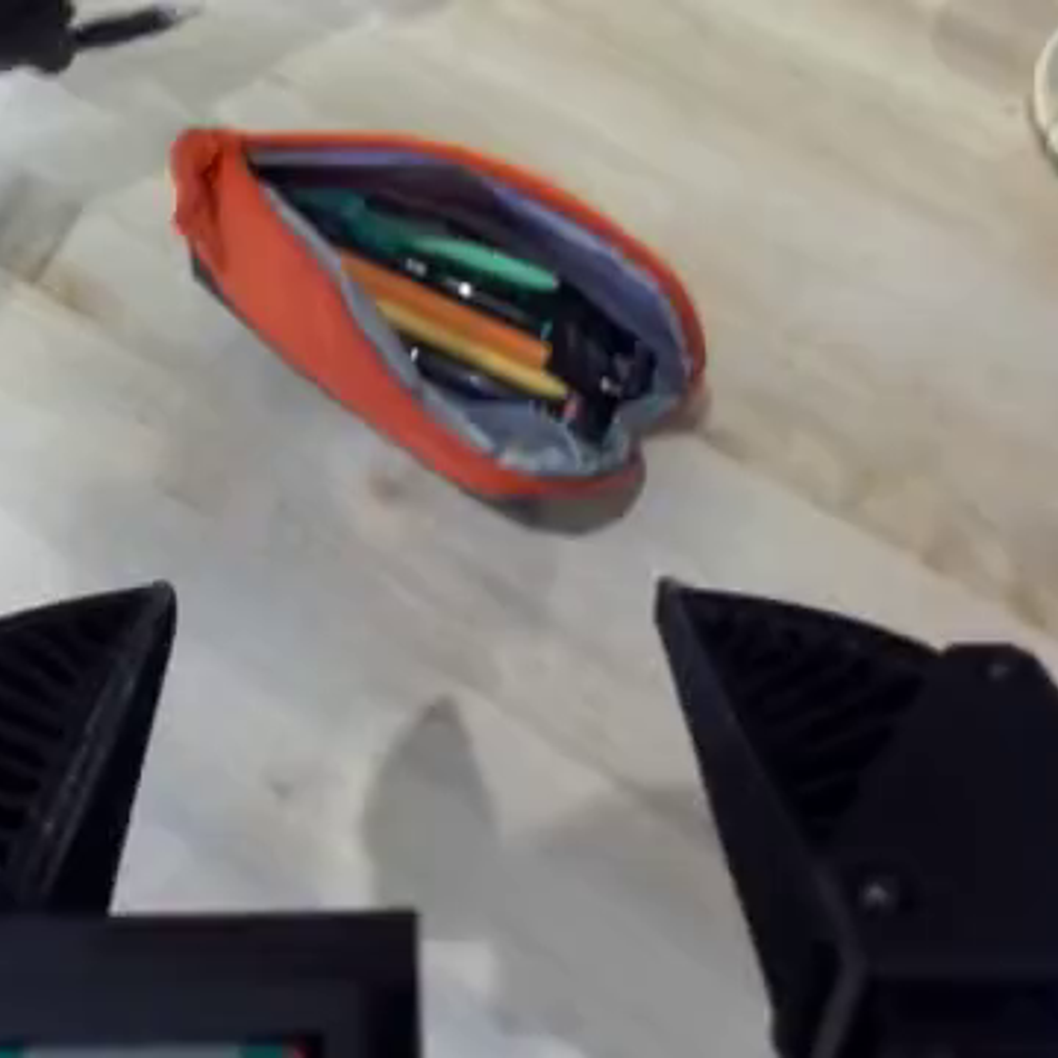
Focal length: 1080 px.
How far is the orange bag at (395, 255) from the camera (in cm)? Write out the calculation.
True span ≈ 19.5 cm
Edge pixels: (218, 129), (642, 431)
Span in pixels = √((642 − 218)² + (431 − 129)²) = 521 px
Depth = focal length × true span ÷ span in pixels = 1080 × 19.5 ÷ 521 = 40.4 cm
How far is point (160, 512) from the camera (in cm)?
46.5
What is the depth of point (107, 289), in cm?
49.3
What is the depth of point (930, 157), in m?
0.45
